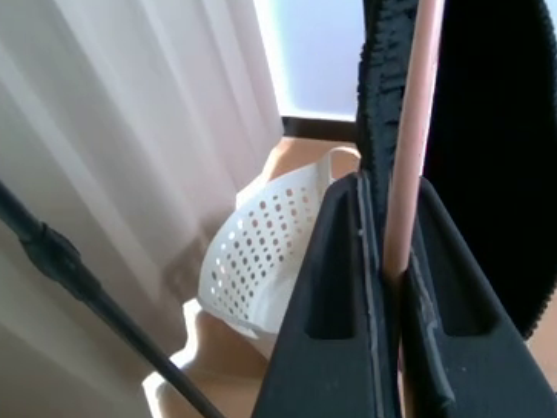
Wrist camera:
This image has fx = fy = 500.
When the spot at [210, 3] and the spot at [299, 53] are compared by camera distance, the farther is the spot at [299, 53].
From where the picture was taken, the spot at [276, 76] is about 156.8 cm away.
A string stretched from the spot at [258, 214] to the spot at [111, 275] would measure 33.0 cm.
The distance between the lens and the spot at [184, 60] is 111.5 cm.
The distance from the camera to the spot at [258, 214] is 113.1 cm.
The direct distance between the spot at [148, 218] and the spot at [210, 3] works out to 51.8 cm.
